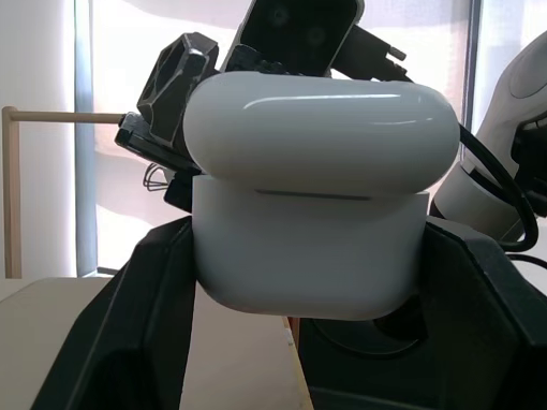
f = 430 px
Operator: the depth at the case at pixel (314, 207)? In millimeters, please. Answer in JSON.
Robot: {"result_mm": 86}
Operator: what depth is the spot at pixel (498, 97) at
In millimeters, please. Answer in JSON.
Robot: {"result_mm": 277}
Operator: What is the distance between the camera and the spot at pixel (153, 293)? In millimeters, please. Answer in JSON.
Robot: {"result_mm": 68}
